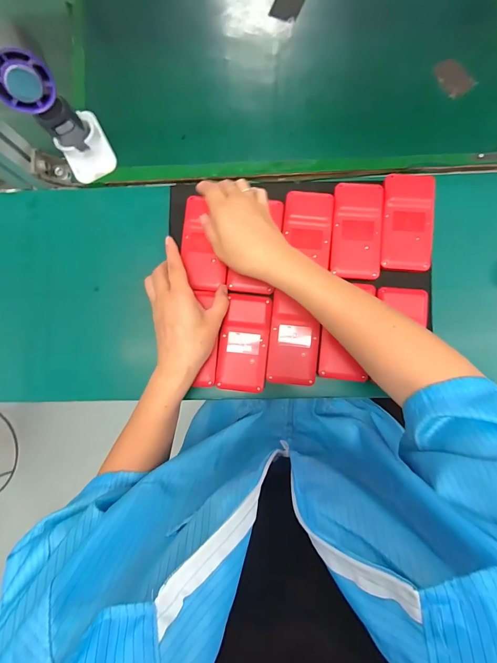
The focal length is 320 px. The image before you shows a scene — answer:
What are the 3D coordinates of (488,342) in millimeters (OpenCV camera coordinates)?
(327, 15, 439)

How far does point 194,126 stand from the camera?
0.448 metres

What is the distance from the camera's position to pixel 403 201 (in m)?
0.408

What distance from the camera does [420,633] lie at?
172mm

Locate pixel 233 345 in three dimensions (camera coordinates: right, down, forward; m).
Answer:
(-0.019, 0.018, 0.404)

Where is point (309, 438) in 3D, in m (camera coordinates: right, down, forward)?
(0.077, 0.136, 0.410)

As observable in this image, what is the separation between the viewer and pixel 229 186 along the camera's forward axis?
0.368 meters

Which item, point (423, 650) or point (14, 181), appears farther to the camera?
point (14, 181)

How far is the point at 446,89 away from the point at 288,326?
38.3 centimetres

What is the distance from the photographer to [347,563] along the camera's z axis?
201 mm

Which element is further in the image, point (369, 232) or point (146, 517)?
point (369, 232)

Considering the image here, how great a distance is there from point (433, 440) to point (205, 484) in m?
0.229

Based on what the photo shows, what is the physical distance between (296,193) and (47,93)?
0.941 feet

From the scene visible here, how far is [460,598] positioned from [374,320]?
0.202 metres

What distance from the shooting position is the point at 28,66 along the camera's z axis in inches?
11.70

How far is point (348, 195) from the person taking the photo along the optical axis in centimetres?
41.1

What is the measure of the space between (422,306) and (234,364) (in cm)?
24.6

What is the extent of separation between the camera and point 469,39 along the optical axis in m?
0.433

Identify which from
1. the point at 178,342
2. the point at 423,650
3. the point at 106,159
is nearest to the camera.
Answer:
the point at 423,650

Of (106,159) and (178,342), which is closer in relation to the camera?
(178,342)

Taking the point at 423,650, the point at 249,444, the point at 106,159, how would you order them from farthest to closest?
the point at 106,159, the point at 249,444, the point at 423,650

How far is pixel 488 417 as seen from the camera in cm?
25.4

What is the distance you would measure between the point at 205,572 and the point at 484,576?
0.159 meters
